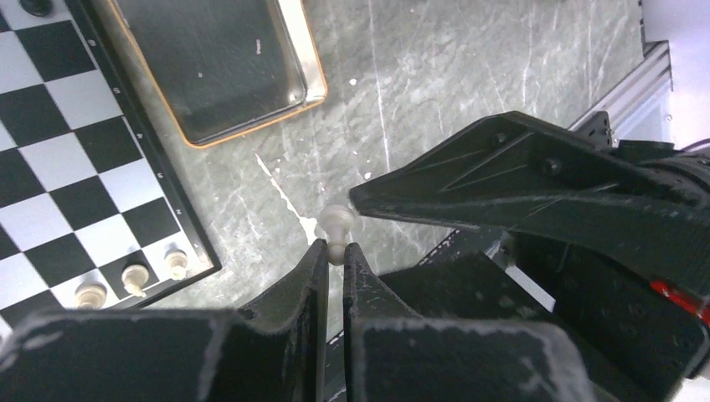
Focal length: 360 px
- Please determine how far apart the surface at column 465, row 84 and the surface at column 523, row 64 are. Use mm.
- 100 millimetres
- Does the camera see the surface at column 34, row 210 from a shorter distance than the surface at column 465, row 84? Write 1 for yes and 0 for no.
- 1
- Roughly how far is the surface at column 637, row 214 from the surface at column 34, row 210 in the actual scene, in mm?
- 329 millimetres
